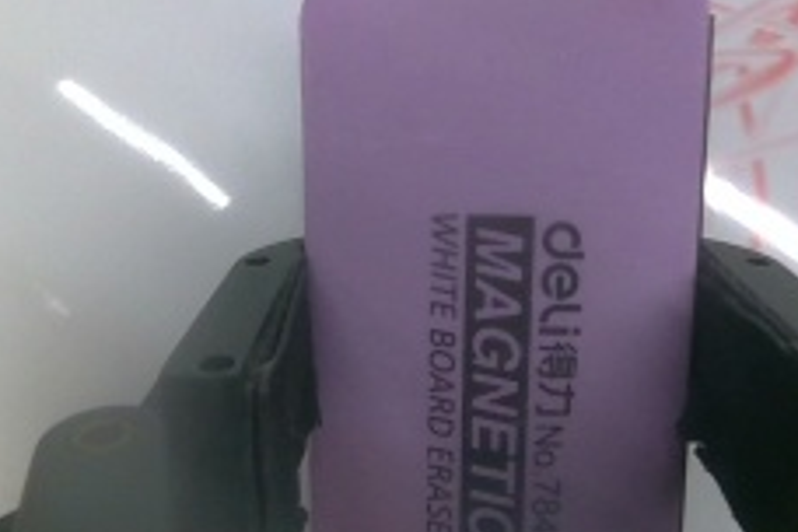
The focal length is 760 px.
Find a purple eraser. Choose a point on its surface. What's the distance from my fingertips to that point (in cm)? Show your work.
Where the fingertips would meet: at (489, 292), depth: about 11.2 cm
Purple eraser: at (505, 64), depth: about 8.2 cm
Forward = object depth - fingertip depth = 8.2 - 11.2 = -3.0 cm
Right of the fingertips: about -0.1 cm
Down from the fingertips: about -2.6 cm
Distance = sqrt(forward^2 + right^2 + down^2) = sqrt((-3.0)^2 + (-0.1)^2 + (-2.6)^2) = 4.0 cm
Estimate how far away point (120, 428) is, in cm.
6.5
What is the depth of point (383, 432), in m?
0.088
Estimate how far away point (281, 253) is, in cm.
9.2
